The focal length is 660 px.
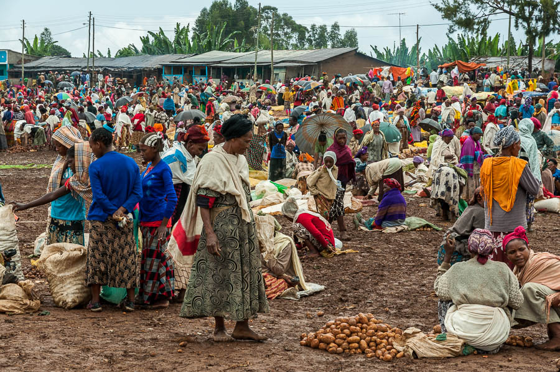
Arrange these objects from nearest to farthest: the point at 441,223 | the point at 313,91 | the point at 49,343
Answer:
1. the point at 49,343
2. the point at 441,223
3. the point at 313,91

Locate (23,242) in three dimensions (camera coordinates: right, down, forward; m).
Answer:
(-3.33, 0.74, 8.59)

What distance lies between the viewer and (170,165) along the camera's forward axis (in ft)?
20.7

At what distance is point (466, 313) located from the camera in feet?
14.9

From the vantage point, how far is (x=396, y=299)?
6484 millimetres

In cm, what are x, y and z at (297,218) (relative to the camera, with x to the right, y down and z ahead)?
(22, 40, 815)

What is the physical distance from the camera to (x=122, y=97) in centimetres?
2988

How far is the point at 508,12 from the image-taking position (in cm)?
2916

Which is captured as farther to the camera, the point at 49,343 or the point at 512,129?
the point at 512,129

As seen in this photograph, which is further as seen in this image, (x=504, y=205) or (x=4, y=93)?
(x=4, y=93)

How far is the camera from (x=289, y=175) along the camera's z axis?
14.1m

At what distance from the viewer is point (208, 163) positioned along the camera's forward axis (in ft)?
14.6

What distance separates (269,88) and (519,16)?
1200 centimetres

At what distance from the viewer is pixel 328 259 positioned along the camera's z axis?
8.14 meters

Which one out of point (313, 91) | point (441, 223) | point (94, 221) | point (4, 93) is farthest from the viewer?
point (4, 93)

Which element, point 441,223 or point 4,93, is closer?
point 441,223

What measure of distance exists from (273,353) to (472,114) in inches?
564

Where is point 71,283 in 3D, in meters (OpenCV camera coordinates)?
(-1.73, 0.81, 5.48)

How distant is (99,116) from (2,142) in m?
3.33

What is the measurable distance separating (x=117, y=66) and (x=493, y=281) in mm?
48985

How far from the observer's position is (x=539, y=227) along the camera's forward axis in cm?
1034

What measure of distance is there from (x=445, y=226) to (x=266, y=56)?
34.0 m

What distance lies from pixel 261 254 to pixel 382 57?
58537 mm
